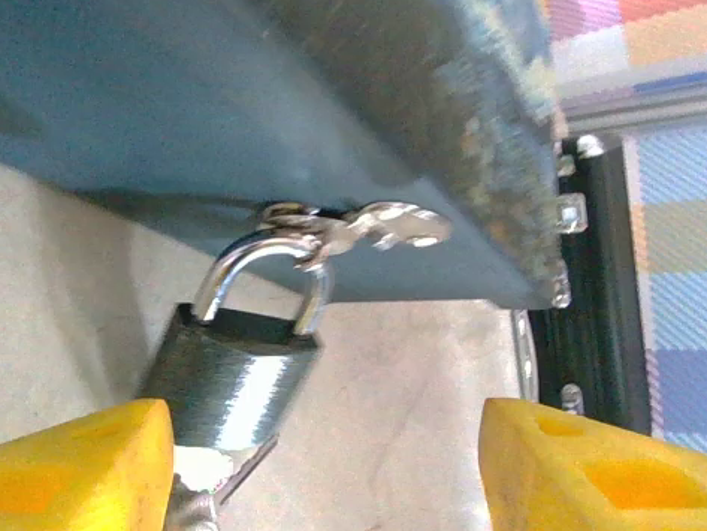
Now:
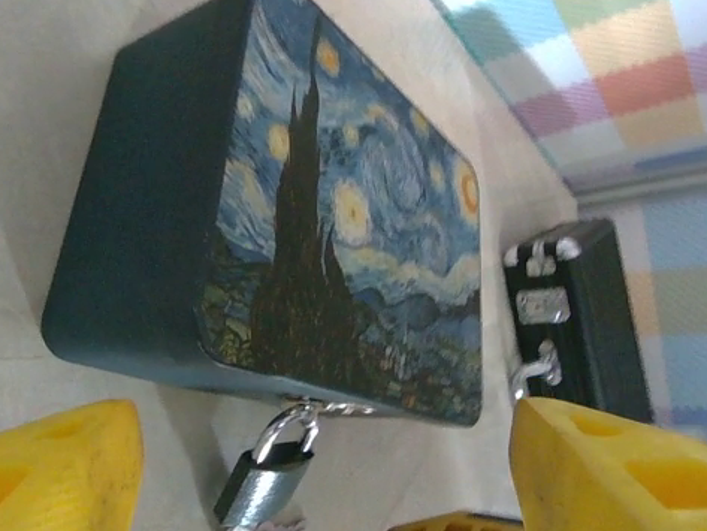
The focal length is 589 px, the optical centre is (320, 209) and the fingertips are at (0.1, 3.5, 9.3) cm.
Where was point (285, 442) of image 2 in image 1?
[264, 316]
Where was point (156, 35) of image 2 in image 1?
out of view
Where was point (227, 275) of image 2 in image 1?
out of view
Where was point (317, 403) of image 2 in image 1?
[333, 221]
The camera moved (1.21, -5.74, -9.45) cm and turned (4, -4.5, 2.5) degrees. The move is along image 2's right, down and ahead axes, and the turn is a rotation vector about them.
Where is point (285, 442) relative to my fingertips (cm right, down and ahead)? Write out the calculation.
Same point in image 1: (264, 316)
Lens distortion: small
Corrected for the turn = (264, 316) rotated by (-4, 4.5, -2.5) degrees = (316, 360)
Disparity in y = 360 − 442 = -82 px
Pixels from centre = 360 − 209 = 151 px
Depth = (focal length × move down − pixels from centre × move ahead) ÷ disparity = (589 × (-5.74) − 151 × (-9.45)) ÷ (-82) = (-3380.86 − (-1426.95)) ÷ (-82) = -1953.91 ÷ (-82) = 23.8 cm
Right of the camera = (x − centre x) × depth ÷ focal length = (285 − 320) × 23.8 ÷ 589 = -1.4 cm
Down from the camera = (y − centre y) × depth ÷ focal length = (442 − 209) × 23.8 ÷ 589 = 9.4 cm
Offset = (right, down, depth) − fingertips = (-1.4, 9.4, 23.8) − (0.1, 3.5, 9.3) = (-1.5, 5.9, 14.5) cm
Between the fingers? no
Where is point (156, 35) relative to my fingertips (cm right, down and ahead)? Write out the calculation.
Same point in image 1: out of view, so can't triangulate
Depth ≈ 20.6 cm
Right of the camera = (x − centre x) × depth ÷ focal length = (156 − 320) × 20.6 ÷ 589 = -5.7 cm
Down from the camera = (y − centre y) × depth ÷ focal length = (35 − 209) × 20.6 ÷ 589 = -6.1 cm
Offset = (right, down, depth) − fingertips = (-5.7, -6.1, 20.6) − (0.1, 3.5, 9.3) = (-5.8, -9.6, 11.3) cm
Between the fingers? no
